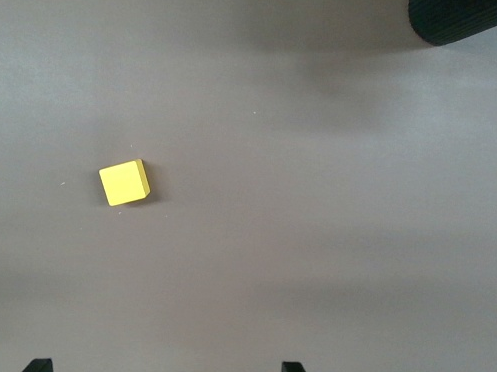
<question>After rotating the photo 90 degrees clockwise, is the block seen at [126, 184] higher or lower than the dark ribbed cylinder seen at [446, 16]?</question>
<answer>higher</answer>
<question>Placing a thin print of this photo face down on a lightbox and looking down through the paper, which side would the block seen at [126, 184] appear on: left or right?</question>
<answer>right</answer>
